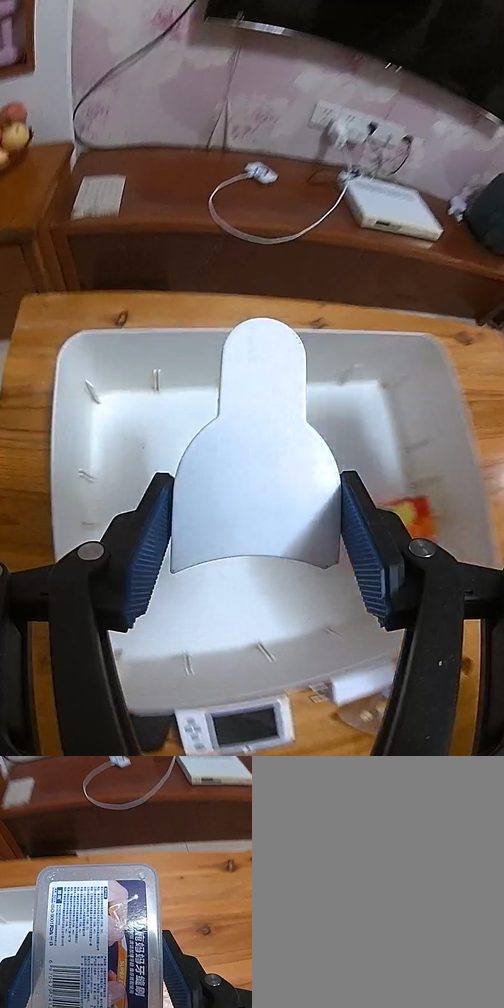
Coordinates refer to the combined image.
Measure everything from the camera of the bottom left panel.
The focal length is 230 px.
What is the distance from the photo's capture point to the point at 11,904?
24.3 centimetres

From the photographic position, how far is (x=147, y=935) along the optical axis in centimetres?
9.1

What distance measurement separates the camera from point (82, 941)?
8.8cm

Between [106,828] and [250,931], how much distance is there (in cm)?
78.5

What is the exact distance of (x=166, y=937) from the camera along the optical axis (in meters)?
0.097

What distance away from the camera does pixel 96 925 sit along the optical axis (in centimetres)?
9.0

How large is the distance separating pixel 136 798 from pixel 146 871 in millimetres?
780

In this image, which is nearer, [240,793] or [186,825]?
[240,793]

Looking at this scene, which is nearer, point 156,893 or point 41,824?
point 156,893

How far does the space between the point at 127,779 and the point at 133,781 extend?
0.031 metres

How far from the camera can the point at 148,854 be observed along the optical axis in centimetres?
33.7

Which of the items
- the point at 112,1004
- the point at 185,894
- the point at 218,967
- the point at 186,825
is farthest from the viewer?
the point at 186,825

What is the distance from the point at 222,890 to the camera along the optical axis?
31.0cm

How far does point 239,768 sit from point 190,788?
300 millimetres

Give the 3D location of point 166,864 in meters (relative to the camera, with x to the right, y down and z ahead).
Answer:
(0.060, -0.024, 0.329)

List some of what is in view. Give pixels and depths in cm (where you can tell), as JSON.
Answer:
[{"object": "bare table", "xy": [227, 911], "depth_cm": 29.4}, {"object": "clear plastic box", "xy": [96, 955]}]

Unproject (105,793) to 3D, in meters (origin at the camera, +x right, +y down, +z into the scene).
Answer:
(-0.074, -0.338, 0.822)

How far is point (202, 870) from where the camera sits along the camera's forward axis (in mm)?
325
